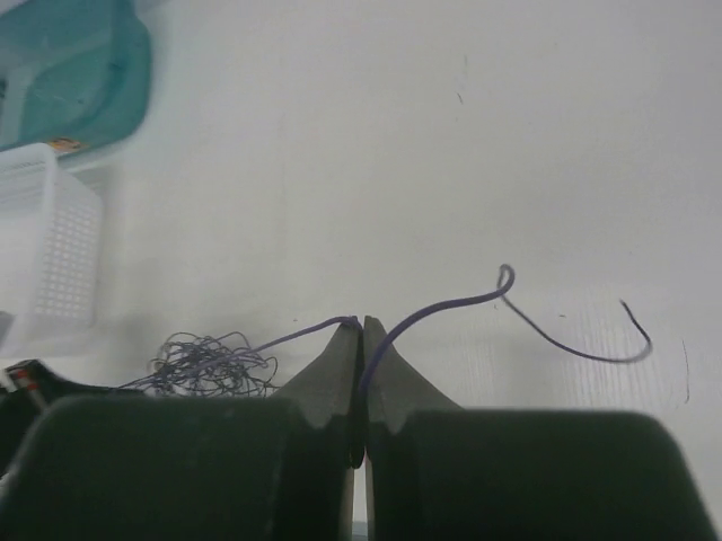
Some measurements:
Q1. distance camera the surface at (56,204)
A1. About 21.0 inches

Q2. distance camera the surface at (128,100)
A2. About 24.0 inches

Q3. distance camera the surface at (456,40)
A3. About 20.5 inches

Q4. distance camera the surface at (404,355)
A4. About 17.3 inches

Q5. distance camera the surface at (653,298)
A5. About 15.0 inches

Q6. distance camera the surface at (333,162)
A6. About 20.9 inches

